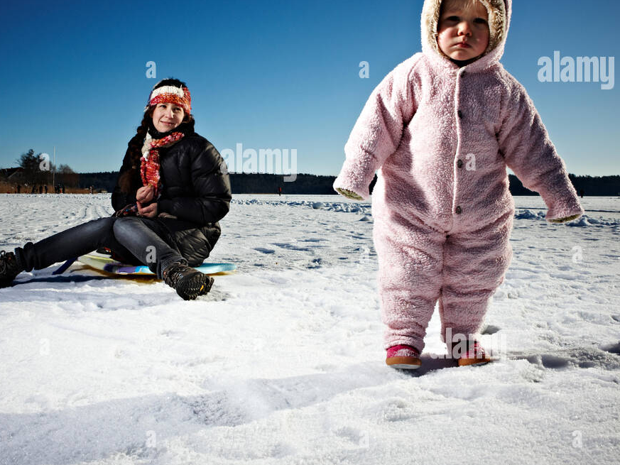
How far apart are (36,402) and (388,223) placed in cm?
160

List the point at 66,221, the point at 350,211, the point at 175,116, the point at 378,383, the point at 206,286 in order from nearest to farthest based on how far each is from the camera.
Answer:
the point at 378,383, the point at 206,286, the point at 175,116, the point at 66,221, the point at 350,211

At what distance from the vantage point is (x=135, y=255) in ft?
11.4

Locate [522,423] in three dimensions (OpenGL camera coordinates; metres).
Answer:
(0.64, -0.57, -1.53)

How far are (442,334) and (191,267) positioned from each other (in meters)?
1.95

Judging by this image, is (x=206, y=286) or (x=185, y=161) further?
(x=185, y=161)

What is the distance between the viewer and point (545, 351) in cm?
233

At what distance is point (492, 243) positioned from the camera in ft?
7.11

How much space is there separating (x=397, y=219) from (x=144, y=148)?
2669 mm

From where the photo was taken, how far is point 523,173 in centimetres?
228

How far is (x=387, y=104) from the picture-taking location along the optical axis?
2.20 meters

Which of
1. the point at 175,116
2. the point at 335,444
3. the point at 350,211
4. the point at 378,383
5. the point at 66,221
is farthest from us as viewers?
the point at 350,211

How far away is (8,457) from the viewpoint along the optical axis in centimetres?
123

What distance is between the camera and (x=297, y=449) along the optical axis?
1.35 m

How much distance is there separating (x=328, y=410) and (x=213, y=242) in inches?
107

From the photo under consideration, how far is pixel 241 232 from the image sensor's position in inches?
326

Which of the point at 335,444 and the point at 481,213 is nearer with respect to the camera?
the point at 335,444

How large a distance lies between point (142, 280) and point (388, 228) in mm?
2406

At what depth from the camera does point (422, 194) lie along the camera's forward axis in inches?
84.3

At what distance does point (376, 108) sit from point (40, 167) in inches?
2704

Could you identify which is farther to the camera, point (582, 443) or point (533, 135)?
point (533, 135)

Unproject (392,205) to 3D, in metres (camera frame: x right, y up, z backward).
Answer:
(0.37, 0.13, -2.18)

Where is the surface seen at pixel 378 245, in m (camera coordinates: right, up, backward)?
(0.32, -0.06, -2.27)
